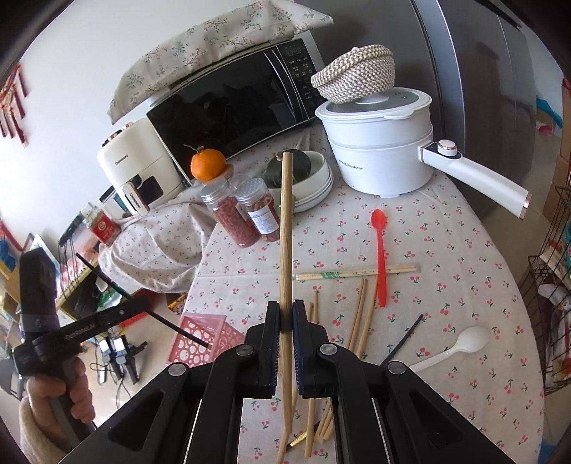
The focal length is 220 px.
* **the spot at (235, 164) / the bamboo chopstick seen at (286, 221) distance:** 53 centimeters
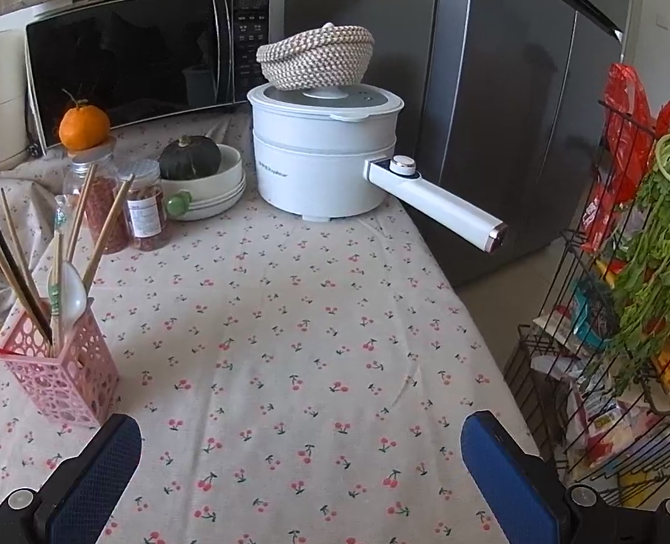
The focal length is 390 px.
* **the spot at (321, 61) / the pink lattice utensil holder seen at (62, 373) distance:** 47 centimeters
